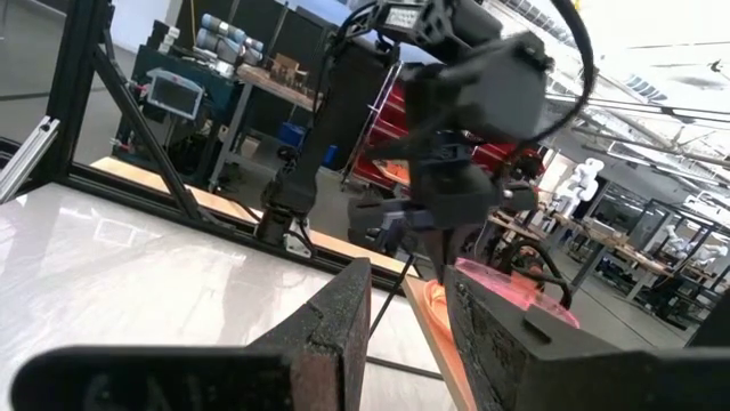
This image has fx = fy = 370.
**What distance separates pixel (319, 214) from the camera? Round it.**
Around 322 centimetres

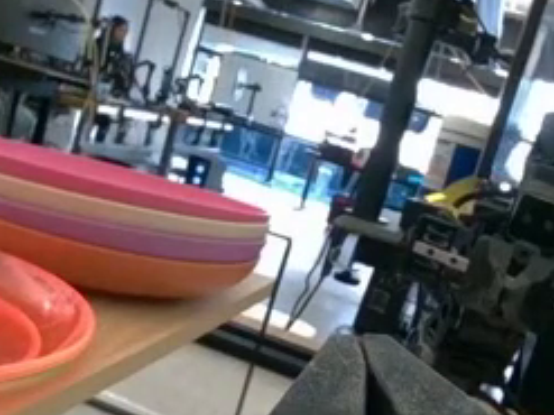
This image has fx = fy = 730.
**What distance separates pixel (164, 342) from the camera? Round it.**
Around 35 centimetres

